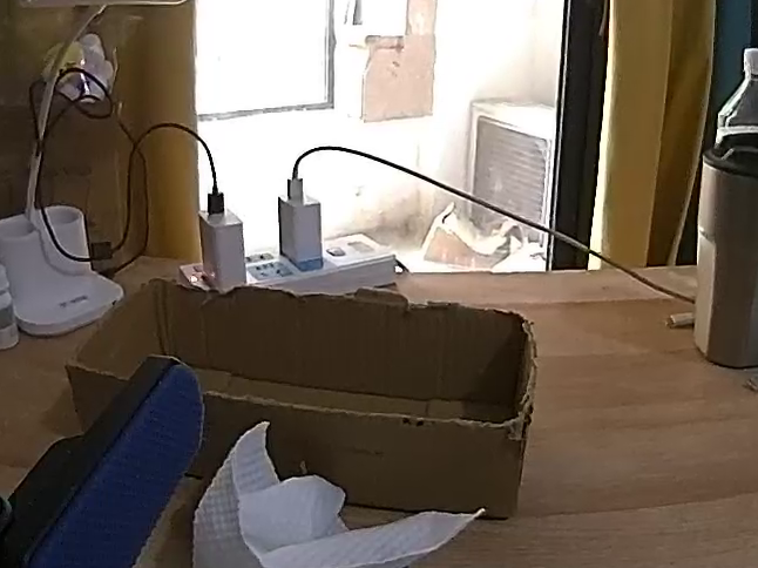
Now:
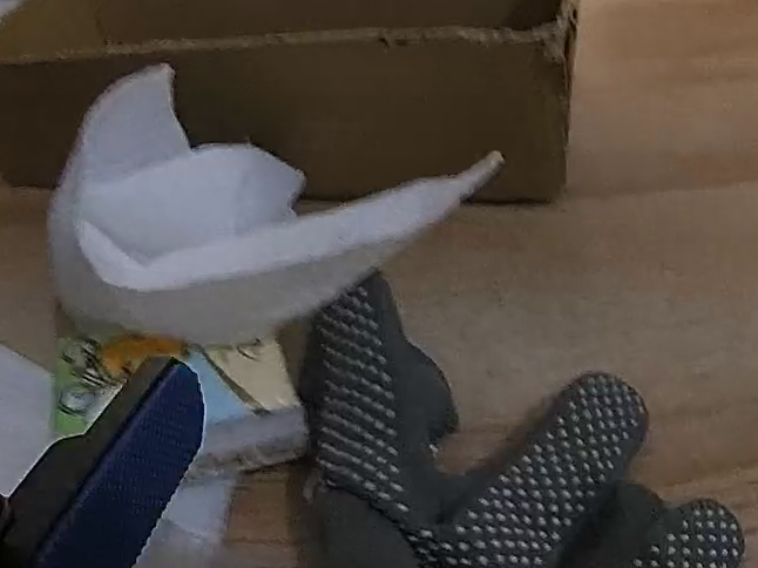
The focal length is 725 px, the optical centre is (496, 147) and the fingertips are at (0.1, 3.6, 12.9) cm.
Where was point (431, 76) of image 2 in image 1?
[435, 443]
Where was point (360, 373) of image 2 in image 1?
out of view
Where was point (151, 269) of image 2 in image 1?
[270, 557]
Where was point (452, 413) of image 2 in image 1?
out of view
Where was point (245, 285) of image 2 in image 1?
out of view
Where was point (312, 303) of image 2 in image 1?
out of view
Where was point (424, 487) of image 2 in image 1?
out of view
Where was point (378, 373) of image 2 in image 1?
out of view
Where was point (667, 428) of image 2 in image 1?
out of view
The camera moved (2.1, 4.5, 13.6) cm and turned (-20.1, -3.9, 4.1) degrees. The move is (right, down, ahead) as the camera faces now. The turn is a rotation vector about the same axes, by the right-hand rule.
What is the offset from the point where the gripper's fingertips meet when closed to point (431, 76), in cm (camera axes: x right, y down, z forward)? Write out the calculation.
In image 1: (435, 443)
Lens distortion: too large to triangulate
Depth ≈ 22.6 cm
Right of the camera = (x - centre x) * depth / focal length = (431 - 496) * 22.6 / 725 = -2.0 cm
Down from the camera = (y - centre y) * depth / focal length = (76 - 147) * 22.6 / 725 = -2.2 cm
Offset = (right, down, depth) - fingertips = (-2.0, -2.2, 22.6) - (0.1, 3.6, 12.9) = (-2.1, -5.8, 9.7) cm
Between the fingers? no
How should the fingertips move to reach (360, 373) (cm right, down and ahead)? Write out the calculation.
In image 1: out of view, so can't triangulate
Depth ≈ 15.8 cm
Right of the camera ≈ -3.1 cm
Down from the camera ≈ 5.2 cm
Offset = (right, down, depth) - fingertips = (-3.1, 5.2, 15.8) - (0.1, 3.6, 12.9) = (-3.2, 1.6, 2.9) cm
Between the fingers? no
